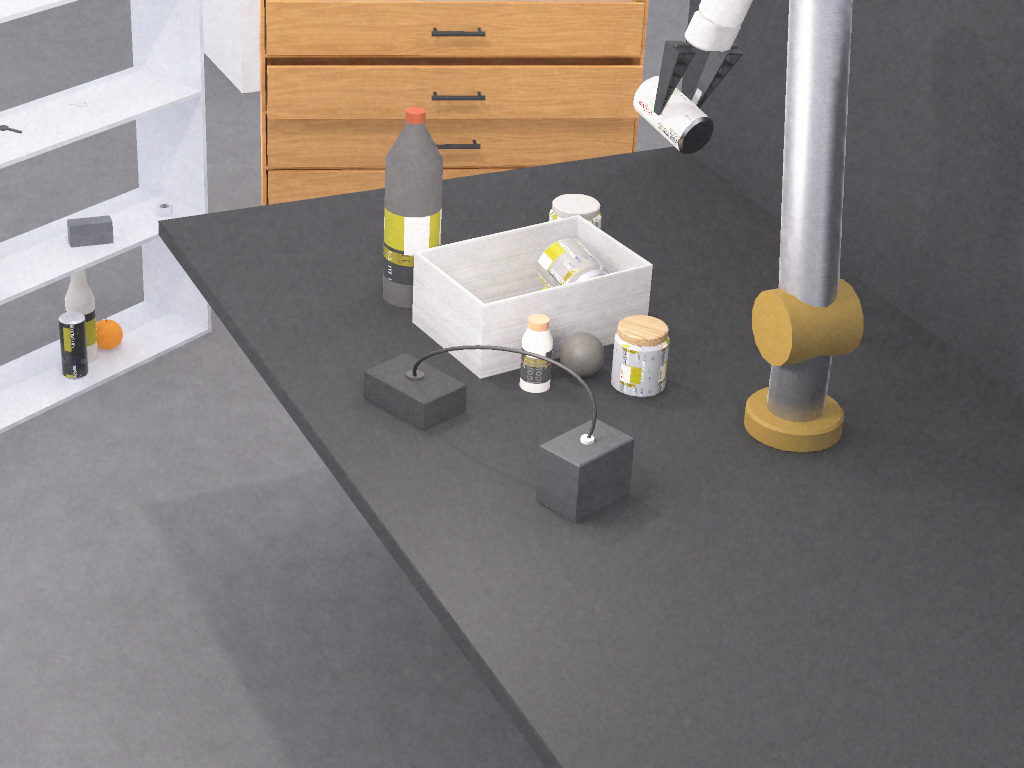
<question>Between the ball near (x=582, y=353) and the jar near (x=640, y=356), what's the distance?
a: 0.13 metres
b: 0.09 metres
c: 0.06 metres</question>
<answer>b</answer>
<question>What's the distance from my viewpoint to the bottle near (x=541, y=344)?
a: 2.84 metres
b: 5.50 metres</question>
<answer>a</answer>
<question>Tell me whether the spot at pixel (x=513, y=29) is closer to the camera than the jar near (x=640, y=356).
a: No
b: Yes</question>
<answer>a</answer>
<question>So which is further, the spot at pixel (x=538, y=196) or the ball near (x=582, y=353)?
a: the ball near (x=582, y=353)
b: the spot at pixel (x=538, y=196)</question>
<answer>b</answer>
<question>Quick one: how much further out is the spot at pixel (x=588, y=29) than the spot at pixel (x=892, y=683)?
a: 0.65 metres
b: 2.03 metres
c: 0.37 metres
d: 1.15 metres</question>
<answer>b</answer>
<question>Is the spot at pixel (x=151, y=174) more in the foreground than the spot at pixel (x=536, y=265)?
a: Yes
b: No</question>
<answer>b</answer>
